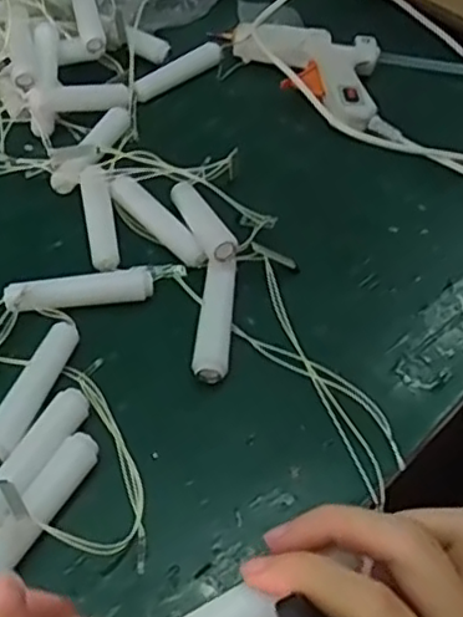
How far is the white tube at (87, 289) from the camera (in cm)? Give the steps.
Edges: (3, 297), (153, 282)
Physical size ≈ 9.1 cm
Apparent size = √((153 - 3)² + (297 - 282)²) = 151 px
Focal length ≈ 740 px
Depth = focal length · physical size / apparent size = 740 · 9.1 / 151 = 44.6 cm
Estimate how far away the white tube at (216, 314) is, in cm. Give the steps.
Edges: (218, 260), (207, 383)
Physical size ≈ 7.3 cm
Apparent size = √((218 - 207)² + (383 - 260)²) = 123 px
Depth = focal length · physical size / apparent size = 740 · 7.3 / 123 = 43.9 cm
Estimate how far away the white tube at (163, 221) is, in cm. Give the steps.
Edges: (112, 179), (204, 263)
Physical size ≈ 8.2 cm
Apparent size = √((204 - 112)² + (263 - 179)²) = 125 px
Depth = focal length · physical size / apparent size = 740 · 8.2 / 125 = 48.5 cm
